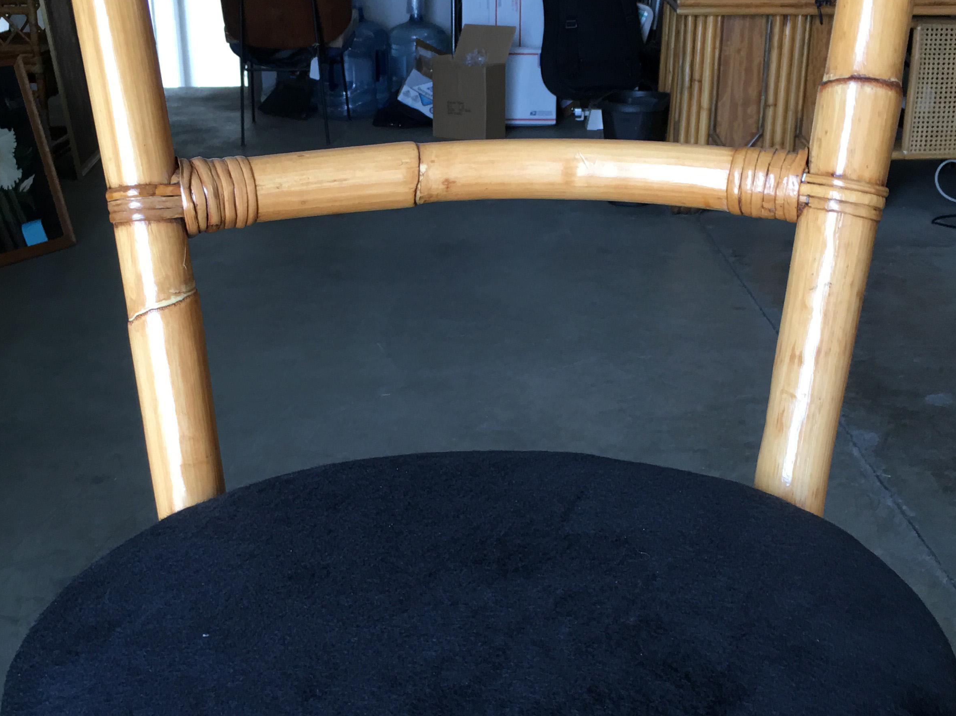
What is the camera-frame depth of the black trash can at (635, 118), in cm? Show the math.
Edge pixels: (602, 115), (668, 115)
Actual size across the line of sight ≈ 21.4 cm
Apparent size = 668 − 602 = 66 px
Focal length ≈ 1230 px
Depth = focal length × actual size / apparent size = 1230 × 21.4 / 66 = 398.8 cm
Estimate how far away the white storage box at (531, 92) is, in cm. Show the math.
Edge pixels: (531, 51), (531, 125)
Actual size across the line of sight ≈ 31.2 cm
Apparent size = 125 − 51 = 74 px
Depth = focal length × actual size / apparent size = 1230 × 31.2 / 74 = 518.6 cm
